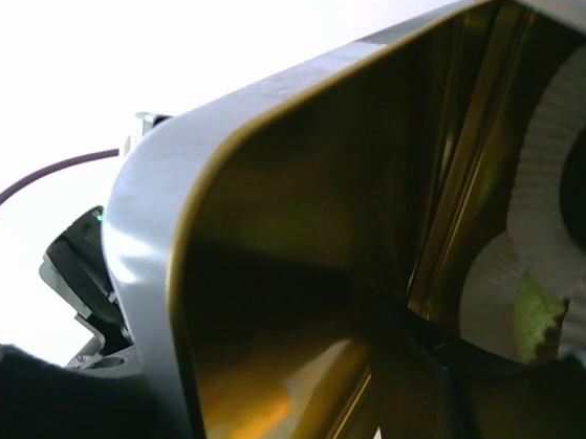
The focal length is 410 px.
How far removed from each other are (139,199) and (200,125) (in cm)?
2.1

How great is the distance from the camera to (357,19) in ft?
1.67

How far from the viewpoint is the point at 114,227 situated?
6.6 cm

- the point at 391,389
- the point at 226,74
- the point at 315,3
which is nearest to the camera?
the point at 391,389

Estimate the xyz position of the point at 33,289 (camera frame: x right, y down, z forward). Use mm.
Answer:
(-457, 124, 729)

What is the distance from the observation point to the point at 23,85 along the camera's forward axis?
625 mm

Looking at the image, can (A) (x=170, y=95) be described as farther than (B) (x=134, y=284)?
Yes

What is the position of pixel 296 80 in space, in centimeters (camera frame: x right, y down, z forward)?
(0.1, -3.3, 9.8)

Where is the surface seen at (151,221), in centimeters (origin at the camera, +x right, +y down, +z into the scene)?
(-2.1, 0.0, 6.3)

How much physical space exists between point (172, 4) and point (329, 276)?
0.54 meters

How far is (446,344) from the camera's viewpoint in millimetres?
82

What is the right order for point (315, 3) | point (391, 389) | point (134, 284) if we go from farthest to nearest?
point (315, 3), point (391, 389), point (134, 284)

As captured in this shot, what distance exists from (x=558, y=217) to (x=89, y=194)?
65.8 cm

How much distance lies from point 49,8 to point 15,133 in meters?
0.21

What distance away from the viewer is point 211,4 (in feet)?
1.75

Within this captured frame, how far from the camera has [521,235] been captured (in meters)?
0.17

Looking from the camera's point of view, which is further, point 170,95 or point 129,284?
point 170,95

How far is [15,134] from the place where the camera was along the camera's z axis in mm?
665

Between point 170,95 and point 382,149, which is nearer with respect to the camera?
point 382,149

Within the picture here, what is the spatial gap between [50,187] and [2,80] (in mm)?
166

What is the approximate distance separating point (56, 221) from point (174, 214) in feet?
2.36

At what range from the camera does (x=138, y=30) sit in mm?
567

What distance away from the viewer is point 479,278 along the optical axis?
0.19 meters
